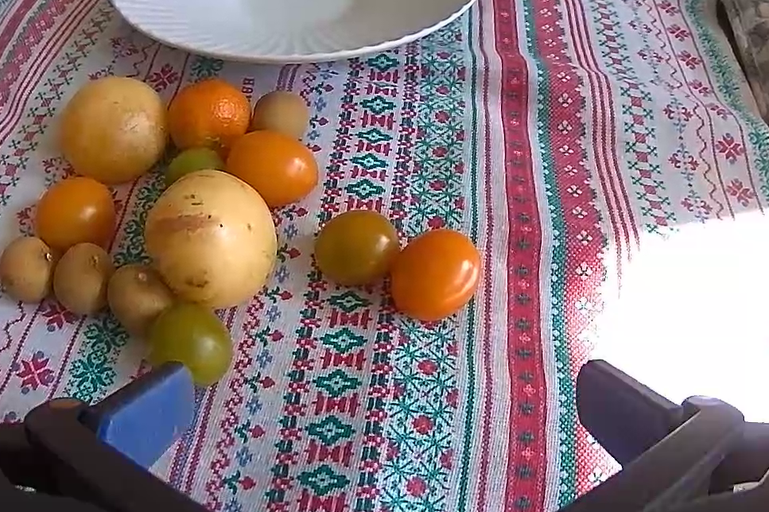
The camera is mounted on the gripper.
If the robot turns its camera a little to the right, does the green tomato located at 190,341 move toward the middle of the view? no
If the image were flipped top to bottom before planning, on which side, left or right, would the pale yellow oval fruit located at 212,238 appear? left
